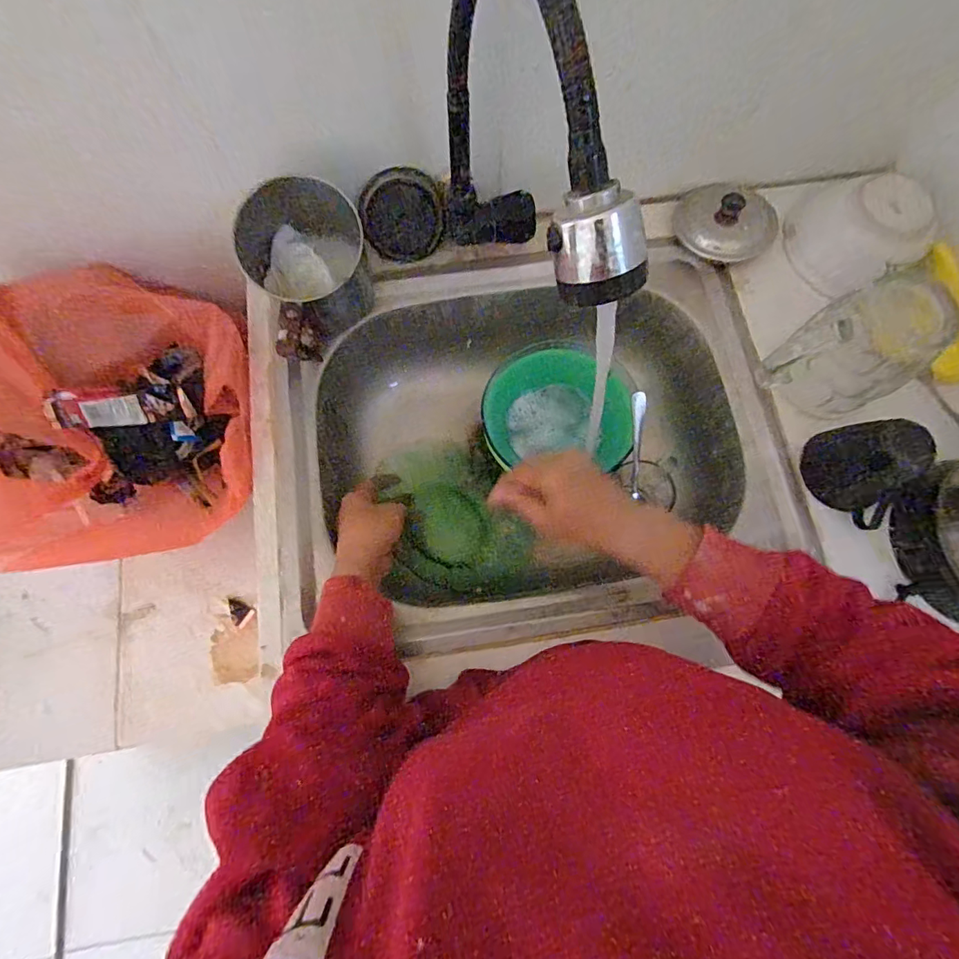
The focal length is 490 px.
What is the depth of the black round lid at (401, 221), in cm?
49.8
